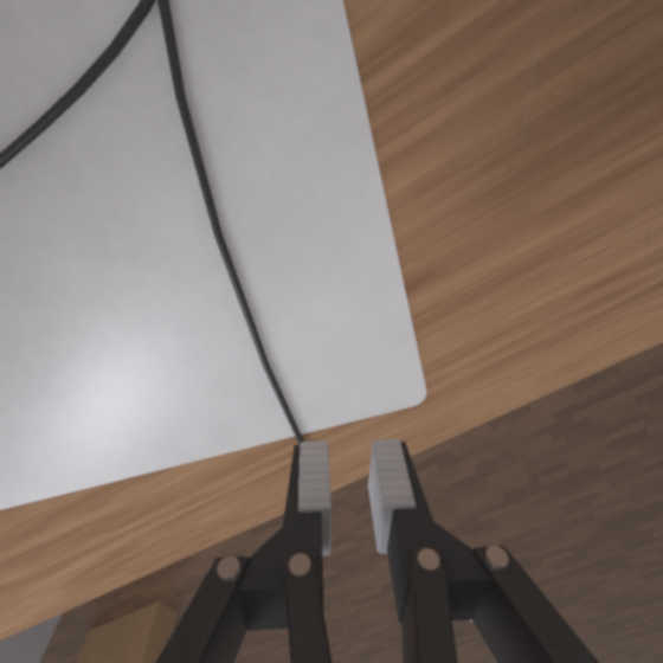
Is it the case that the spot at 90,544 is closer to the camera than the spot at 117,279? Return a boolean. -> False
Camera distance of the spot at 56,407 in metres? -> 0.206 m
how far is the spot at 43,20 from the spot at 117,279 in real life
(in metres) -> 0.088 m
What's the z-distance of the spot at 146,649 from the camera in metres? -> 1.460 m
how far away is the spot at 43,20 from the camera in this shot
(in metres) -> 0.127 m
Need depth of the spot at 330,470 from the camera. (in metres) -> 0.242 m
How distant is the spot at 90,544 from the spot at 431,404 in metres? -> 0.238 m
Camera-to-spot at 431,404 range in metres? -> 0.219 m
